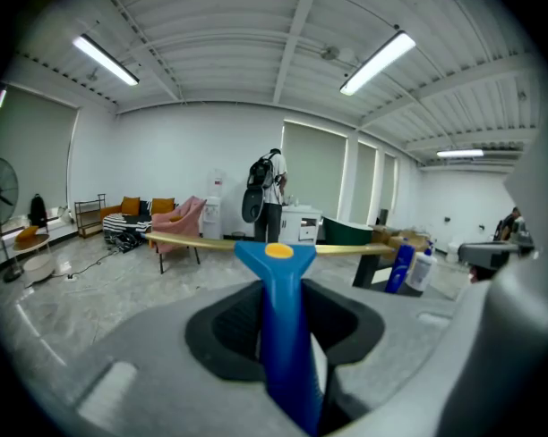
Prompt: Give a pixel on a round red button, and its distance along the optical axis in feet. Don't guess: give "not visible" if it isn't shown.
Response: not visible

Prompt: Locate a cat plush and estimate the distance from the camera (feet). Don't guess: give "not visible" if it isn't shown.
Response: not visible

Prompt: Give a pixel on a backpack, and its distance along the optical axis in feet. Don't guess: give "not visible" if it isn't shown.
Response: (x=261, y=173), 5.3 feet

